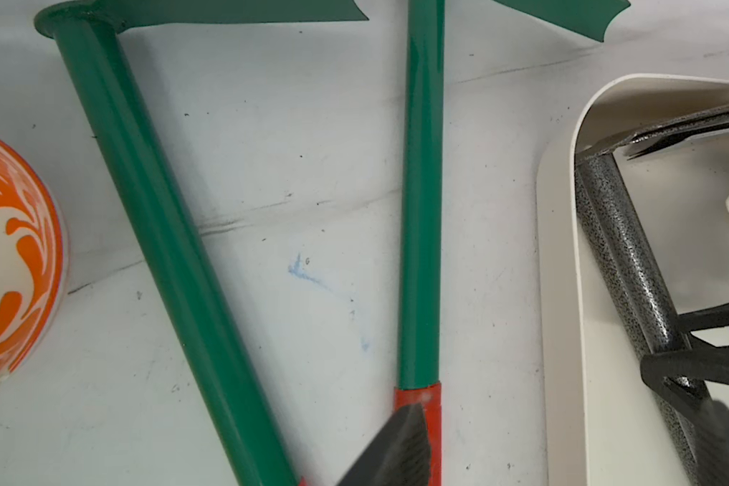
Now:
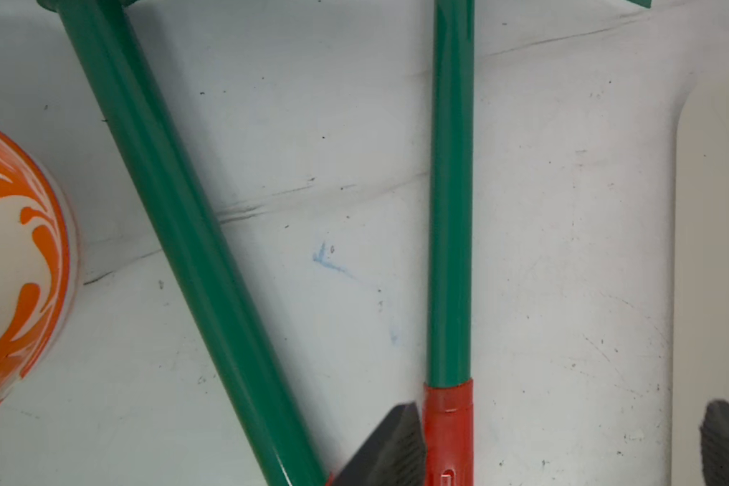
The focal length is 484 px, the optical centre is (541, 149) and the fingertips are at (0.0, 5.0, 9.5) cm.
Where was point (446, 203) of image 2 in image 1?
[417, 217]
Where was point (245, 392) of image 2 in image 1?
[221, 397]
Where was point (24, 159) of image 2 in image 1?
[25, 169]
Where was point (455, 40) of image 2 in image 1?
[426, 69]
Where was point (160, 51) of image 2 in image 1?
[149, 75]
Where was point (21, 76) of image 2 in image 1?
[12, 97]
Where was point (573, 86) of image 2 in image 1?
[534, 111]
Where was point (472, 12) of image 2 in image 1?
[442, 44]
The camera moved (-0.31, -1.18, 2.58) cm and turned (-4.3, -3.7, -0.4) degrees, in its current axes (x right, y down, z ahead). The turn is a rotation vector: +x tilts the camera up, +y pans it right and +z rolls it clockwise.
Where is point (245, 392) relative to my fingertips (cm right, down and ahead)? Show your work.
Match in image 1: (221, 397)
Lens distortion: small
Without the rotation = (221, 397) rotated by (4.3, 3.7, 0.4) degrees = (272, 342)
Disparity in y = 342 - 392 = -50 px
Pixels from centre = 342 - 149 = 193 px
Depth = (focal length * move down - pixels from centre * move ahead) / disparity = (484 * (-1.18) - 193 * 2.58) / (-50) = (-571.12 - 497.94) / (-50) = -1069.06 / (-50) = 21.4 cm
Right of the camera ≈ -13.2 cm
Down from the camera ≈ 10.1 cm
From the fingertips = (right, down, depth) - fingertips = (-13.2, 10.1, 21.4) - (0.0, 5.0, 9.5) = (-13.2, 5.1, 11.9) cm
Would closing now pinch that exact spot? no
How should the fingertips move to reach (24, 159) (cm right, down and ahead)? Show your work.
Match in image 1: (25, 169)
Lens distortion: small
Without the rotation = (25, 169) rotated by (4.3, 3.7, 0.4) degrees = (88, 129)
Disparity in x = 88 - 24 = 64 px
Pixels from centre = 88 - 541 = -453 px
Depth = (focal length * move right - pixels from centre * move ahead) / disparity = (484 * (-0.31) - (-453) * 2.58) / 64 = (-150.04 - (-1168.74)) / 64 = 1018.7 / 64 = 15.9 cm
Right of the camera = (x - centre x) * depth / focal length = (24 - 541) * 15.9 / 484 = -17.0 cm
Down from the camera = (y - centre y) * depth / focal length = (159 - 149) * 15.9 / 484 = 0.3 cm
From the fingertips = (right, down, depth) - fingertips = (-17.0, 0.3, 15.9) - (0.0, 5.0, 9.5) = (-17.0, -4.7, 6.4) cm
Would closing now pinch that exact spot? no
